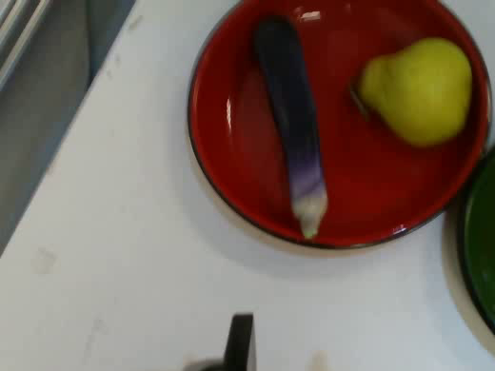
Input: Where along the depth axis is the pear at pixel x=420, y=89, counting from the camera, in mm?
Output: 430mm
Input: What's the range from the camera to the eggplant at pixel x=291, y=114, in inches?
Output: 18.4in
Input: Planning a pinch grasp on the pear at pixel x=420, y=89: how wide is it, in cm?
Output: 7.7cm
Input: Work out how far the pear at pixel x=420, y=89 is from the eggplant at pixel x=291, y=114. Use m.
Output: 0.102m
